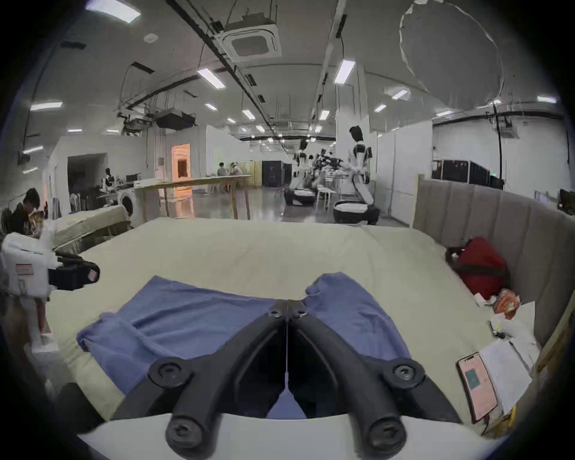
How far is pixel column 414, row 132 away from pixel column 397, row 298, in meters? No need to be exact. 2.9 m
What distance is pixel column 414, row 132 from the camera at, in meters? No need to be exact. 1.9 m
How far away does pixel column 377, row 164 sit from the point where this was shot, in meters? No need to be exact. 3.4 m
